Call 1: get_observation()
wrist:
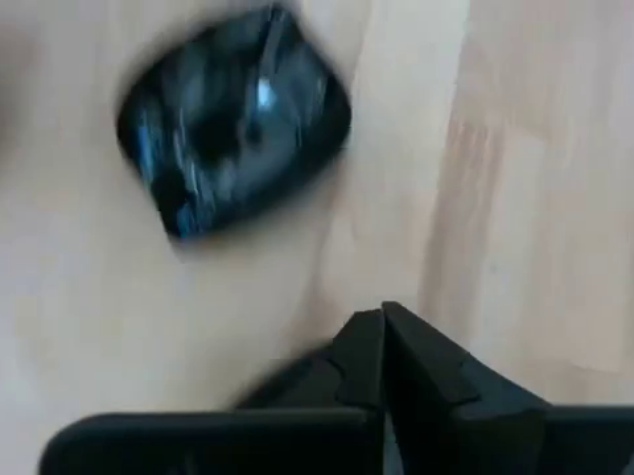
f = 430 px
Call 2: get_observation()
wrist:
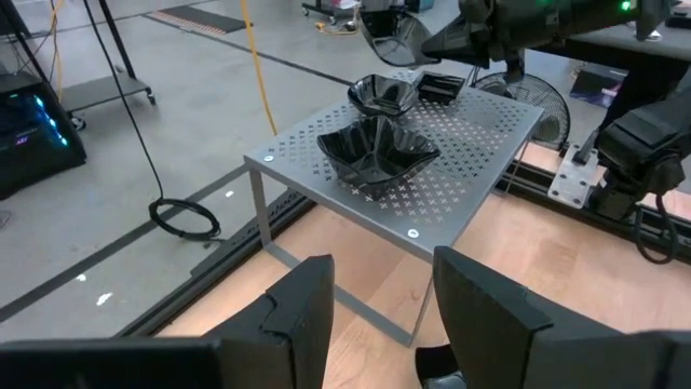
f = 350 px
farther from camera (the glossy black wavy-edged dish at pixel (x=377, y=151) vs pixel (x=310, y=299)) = glossy black wavy-edged dish at pixel (x=377, y=151)
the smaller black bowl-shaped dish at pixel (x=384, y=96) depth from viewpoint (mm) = 409
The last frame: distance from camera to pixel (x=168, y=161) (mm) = 2051
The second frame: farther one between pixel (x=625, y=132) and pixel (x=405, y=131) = pixel (x=625, y=132)
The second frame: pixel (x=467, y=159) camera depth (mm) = 370
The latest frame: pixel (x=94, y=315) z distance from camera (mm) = 1290
